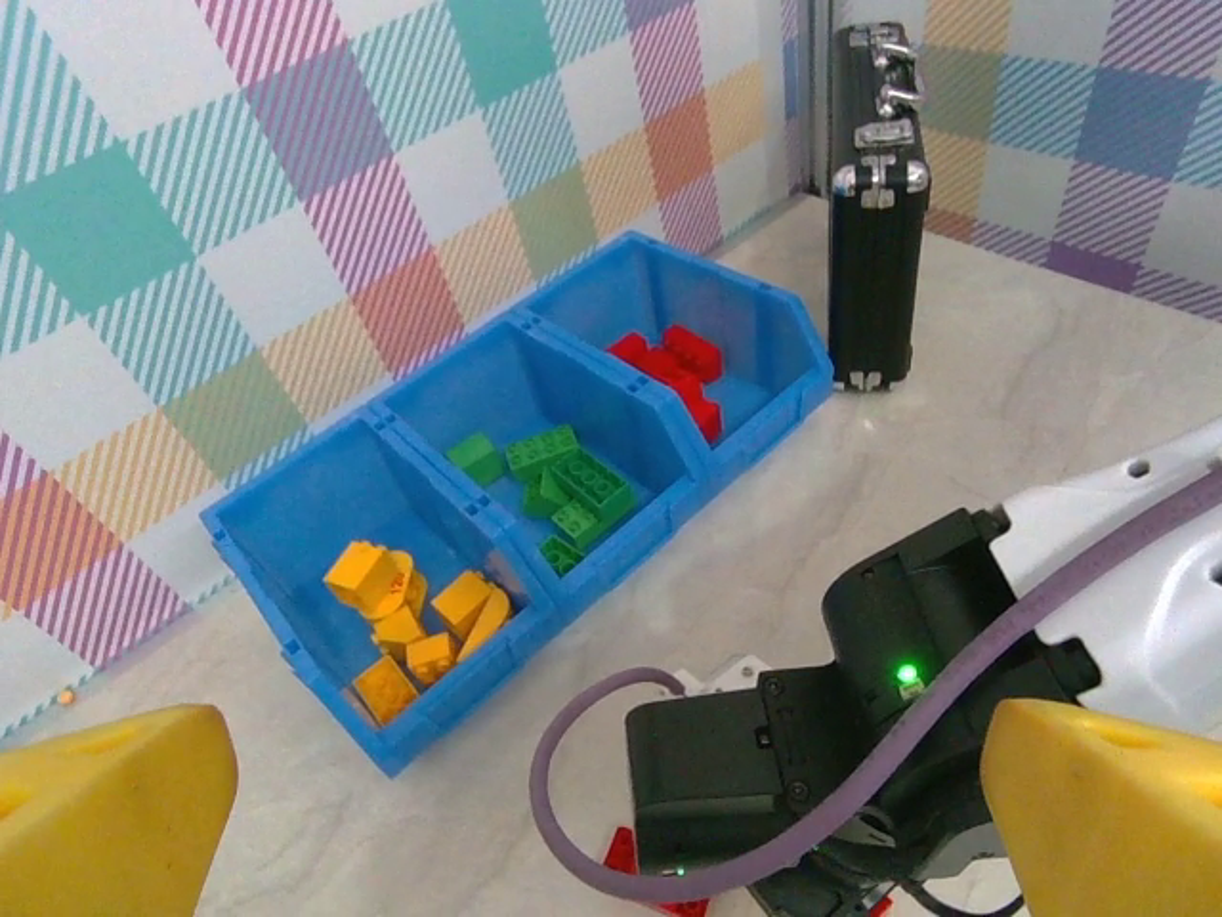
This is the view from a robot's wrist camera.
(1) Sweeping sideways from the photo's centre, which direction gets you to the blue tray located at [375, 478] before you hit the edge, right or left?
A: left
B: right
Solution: A
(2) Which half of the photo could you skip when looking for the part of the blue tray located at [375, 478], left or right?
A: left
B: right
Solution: B
